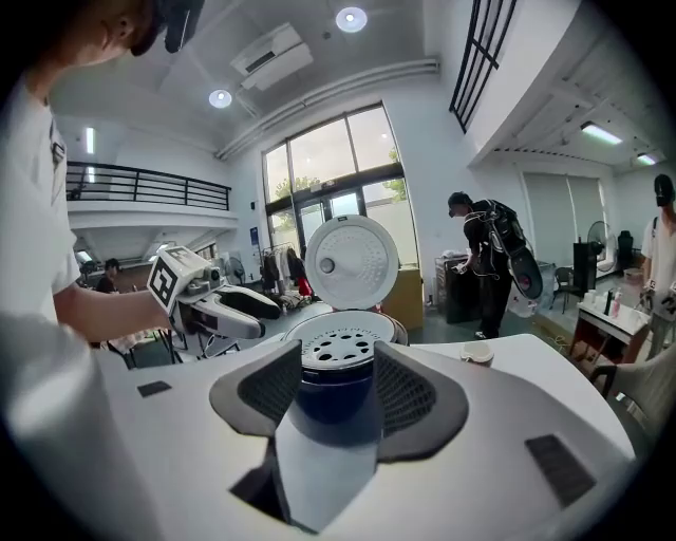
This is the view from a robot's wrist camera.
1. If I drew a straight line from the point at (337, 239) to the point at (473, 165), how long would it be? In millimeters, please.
3208 mm
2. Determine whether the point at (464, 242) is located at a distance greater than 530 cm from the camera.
No
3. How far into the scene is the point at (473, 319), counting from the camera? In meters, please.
1.667 m
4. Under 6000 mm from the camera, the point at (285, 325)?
Yes
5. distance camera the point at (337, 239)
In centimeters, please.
45.0 cm
